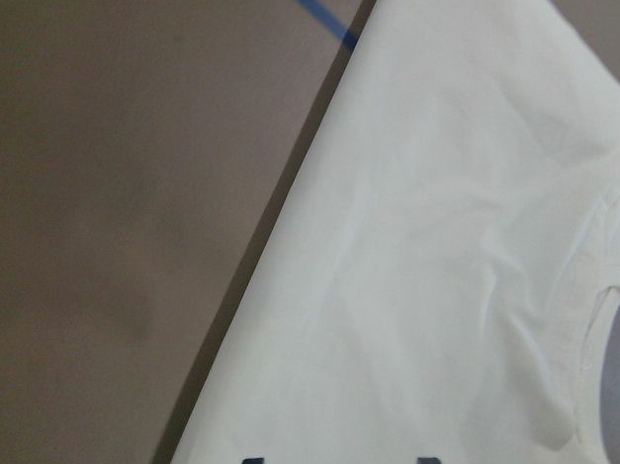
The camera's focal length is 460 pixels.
less depth (pixel (338, 293) vs pixel (93, 391)): Pixel (93, 391)
less depth (pixel (271, 224) vs pixel (470, 424)): Pixel (271, 224)
less depth (pixel (247, 130) vs pixel (438, 15)): Pixel (247, 130)
pixel (482, 291) depth value: 337 mm
estimated 3D distance, pixel (271, 224) to pixel (438, 15): 194 mm
